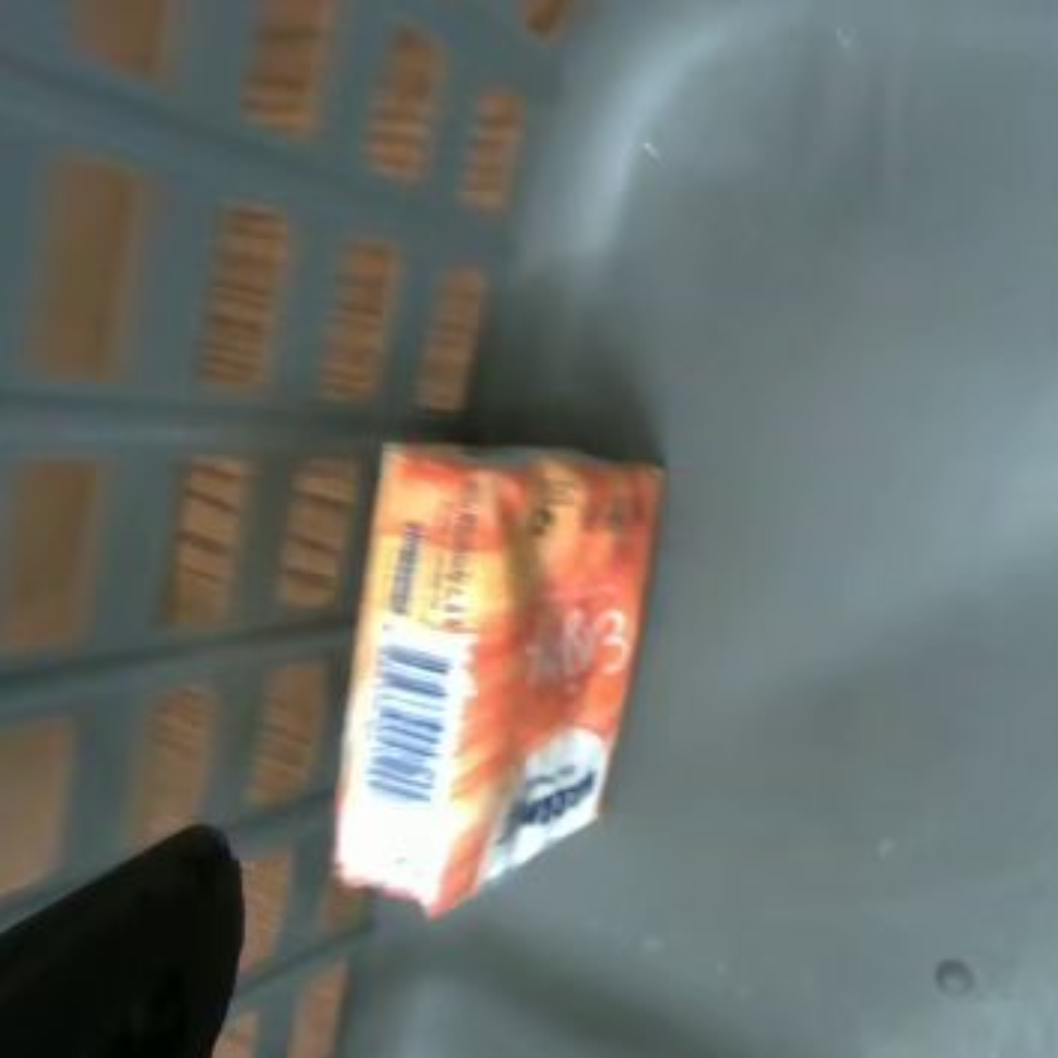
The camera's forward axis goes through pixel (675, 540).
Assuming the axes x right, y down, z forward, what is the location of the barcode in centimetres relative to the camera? (-4.2, 2.6, 15.7)
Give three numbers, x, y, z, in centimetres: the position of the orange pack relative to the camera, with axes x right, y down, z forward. (-2.6, -0.1, 15.8)
